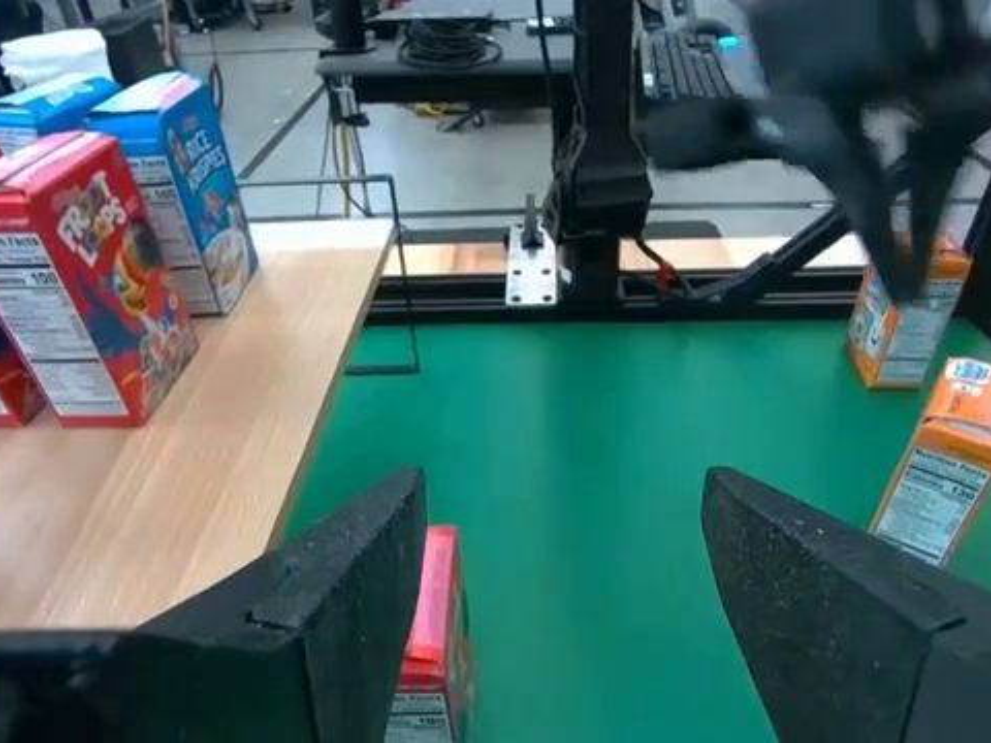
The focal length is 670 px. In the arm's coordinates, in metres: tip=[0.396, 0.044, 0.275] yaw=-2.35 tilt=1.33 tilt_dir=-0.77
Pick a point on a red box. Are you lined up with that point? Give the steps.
Red box: pixel (42, 215)
Where the gripper would land if lowered straight down: below the image
Error right in the image ≈ -0.196 m
Error up in the image ≈ 0.174 m
Image right, in the arm's axes = (cos(yaw), sin(yaw)) = (cos(-2.35), sin(-2.35)) = (-0.703, -0.711)
Image up, in the arm's axes = (-sin(yaw), cos(yaw)) = (0.711, -0.703)
Move = error right · image right + error up · image up = -0.196 · (-0.703, -0.711) + 0.174 · (0.711, -0.703) = (0.262, 0.017) m
Target = tip + move = (0.396, 0.044) + (0.262, 0.017) = (0.658, 0.061) m
Length of the move = √(0.262² + 0.017²) = 0.263 m
Lined up (within 0.02 m)? 0.263 ≥ 0.02, so no
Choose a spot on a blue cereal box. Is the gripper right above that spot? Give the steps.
Blue cereal box: pixel (42, 110)
Where the gripper would land if lowered straight down: below the image
Error right in the image ≈ -0.254 m
Error up in the image ≈ 0.286 m
Image right, in the arm's axes = (cos(yaw), sin(yaw)) = (cos(-2.35), sin(-2.35)) = (-0.703, -0.711)
Image up, in the arm's axes = (-sin(yaw), cos(yaw)) = (0.711, -0.703)
Move = error right · image right + error up · image up = -0.254 · (-0.703, -0.711) + 0.286 · (0.711, -0.703) = (0.382, -0.020) m
Target = tip + move = (0.396, 0.044) + (0.382, -0.020) = (0.778, 0.024) m
Length of the move = √(0.382² + (-0.020)²) = 0.383 m
Lined up (within 0.02 m)? 0.383 ≥ 0.02, so no
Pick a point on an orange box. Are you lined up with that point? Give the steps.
Orange box: pixel (961, 446)
Where the gripper would land if lowered straight down: below the image
Error right in the image ≈ 0.215 m
Error up in the image ≈ 0.183 m
Image right, in the arm's axes = (cos(yaw), sin(yaw)) = (cos(-2.35), sin(-2.35)) = (-0.703, -0.711)
Image up, in the arm's axes = (-sin(yaw), cos(yaw)) = (0.711, -0.703)
Move = error right · image right + error up · image up = 0.215 · (-0.703, -0.711) + 0.183 · (0.711, -0.703) = (-0.021, -0.282) m
Target = tip + move = (0.396, 0.044) + (-0.021, -0.282) = (0.375, -0.238) m
Length of the move = √((-0.021)² + (-0.282)²) = 0.283 m
Lined up (within 0.02 m)? 0.283 ≥ 0.02, so no
